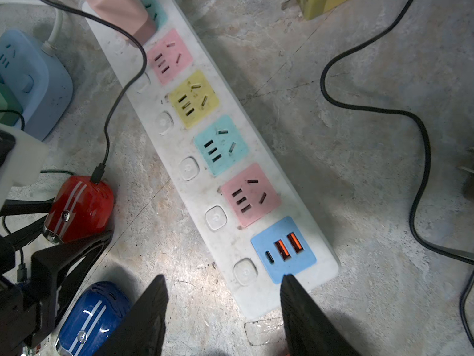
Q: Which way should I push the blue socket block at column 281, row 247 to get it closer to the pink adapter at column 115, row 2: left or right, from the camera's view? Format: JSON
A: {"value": "left"}
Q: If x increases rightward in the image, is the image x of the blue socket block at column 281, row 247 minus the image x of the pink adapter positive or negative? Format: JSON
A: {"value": "positive"}
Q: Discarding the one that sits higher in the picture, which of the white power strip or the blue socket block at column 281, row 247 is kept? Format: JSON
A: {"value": "the blue socket block"}
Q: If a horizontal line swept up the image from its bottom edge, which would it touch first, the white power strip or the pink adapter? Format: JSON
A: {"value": "the white power strip"}
